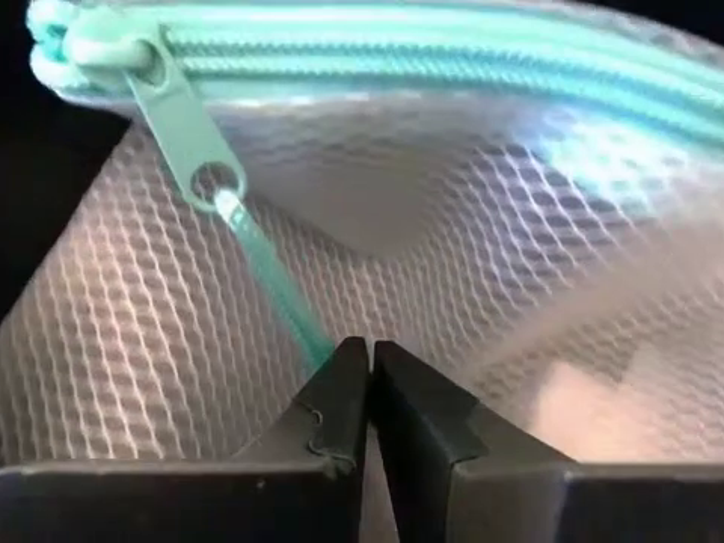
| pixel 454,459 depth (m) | 0.060 |
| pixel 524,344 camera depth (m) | 0.127 |
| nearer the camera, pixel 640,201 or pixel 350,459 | pixel 350,459 |
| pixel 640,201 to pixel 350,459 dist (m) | 0.112 |
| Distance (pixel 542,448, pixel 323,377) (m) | 0.035 |
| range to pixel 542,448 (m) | 0.063 |
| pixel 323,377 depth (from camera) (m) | 0.082 |
